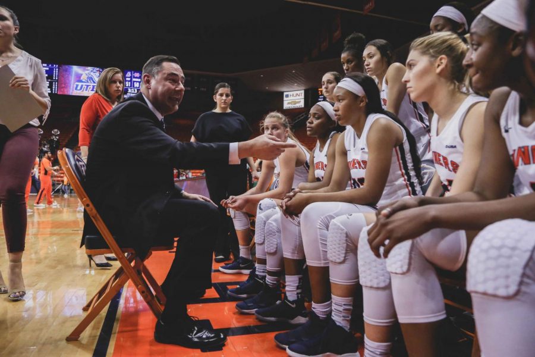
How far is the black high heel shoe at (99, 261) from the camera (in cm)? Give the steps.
Opposite edges: (88, 258), (115, 258)
Physical span parallel to the image plane ~ 24.7 cm
Apparent span = 115 - 88 = 27 px
Focal length ~ 390 px
Depth = focal length * physical span / apparent span = 390 * 24.7 / 27 = 356.8 cm
